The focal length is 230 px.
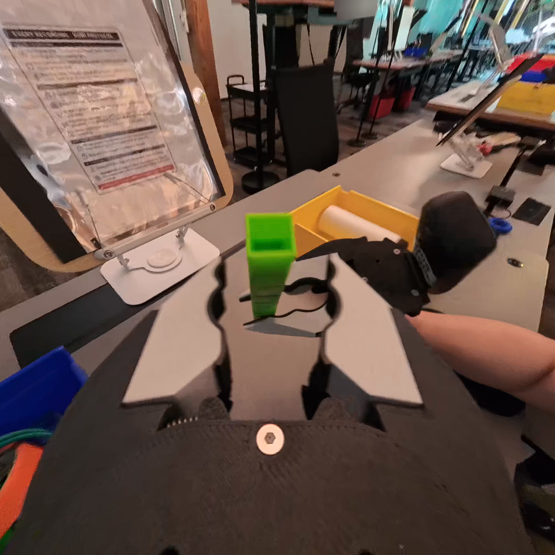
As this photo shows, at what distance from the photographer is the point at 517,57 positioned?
7.231 ft

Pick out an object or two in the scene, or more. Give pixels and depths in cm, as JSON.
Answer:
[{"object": "yellow bin", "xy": [357, 207], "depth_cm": 59.8}, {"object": "white roll", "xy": [354, 225], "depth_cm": 54.9}, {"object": "bright green hollow rectangular block", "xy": [268, 237], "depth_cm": 10.2}, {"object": "white stand", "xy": [138, 280], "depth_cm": 49.3}, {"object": "grey table", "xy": [390, 168], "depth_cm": 102.3}]

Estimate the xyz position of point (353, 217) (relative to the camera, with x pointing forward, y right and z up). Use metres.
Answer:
(0.559, 0.184, 0.144)

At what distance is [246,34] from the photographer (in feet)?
13.708

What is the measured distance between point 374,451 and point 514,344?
1.303 ft

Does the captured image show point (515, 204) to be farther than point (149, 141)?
Yes

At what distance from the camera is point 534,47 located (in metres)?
3.446

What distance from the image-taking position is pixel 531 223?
75.0 cm

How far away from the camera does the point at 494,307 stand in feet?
1.568

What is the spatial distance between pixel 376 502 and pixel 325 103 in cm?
136.6

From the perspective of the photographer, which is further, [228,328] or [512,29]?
[512,29]

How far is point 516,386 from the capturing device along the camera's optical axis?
0.314 metres

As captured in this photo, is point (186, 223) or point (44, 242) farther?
point (186, 223)

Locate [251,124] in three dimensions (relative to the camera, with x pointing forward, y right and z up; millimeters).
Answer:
(2264, -254, 1488)

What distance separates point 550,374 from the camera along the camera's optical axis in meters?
0.299

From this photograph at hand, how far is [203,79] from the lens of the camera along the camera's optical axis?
2454 millimetres

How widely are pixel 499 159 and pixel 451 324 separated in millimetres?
1294

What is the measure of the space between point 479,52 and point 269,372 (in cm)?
781.5
